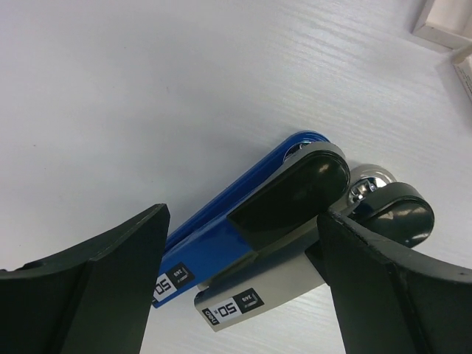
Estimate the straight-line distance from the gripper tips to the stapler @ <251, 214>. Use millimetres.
Approx. 5 millimetres
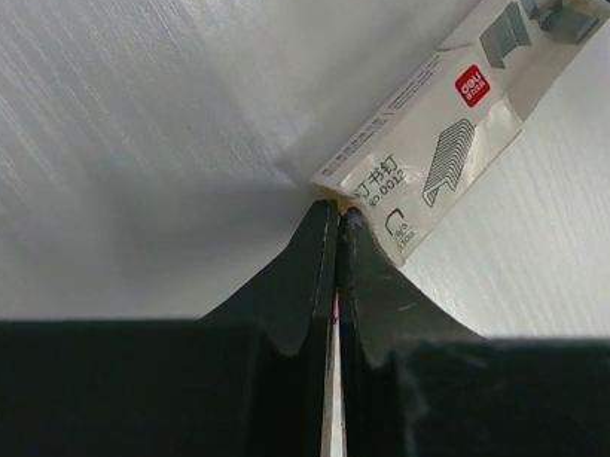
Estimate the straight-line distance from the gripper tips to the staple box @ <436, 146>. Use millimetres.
Approx. 32 millimetres
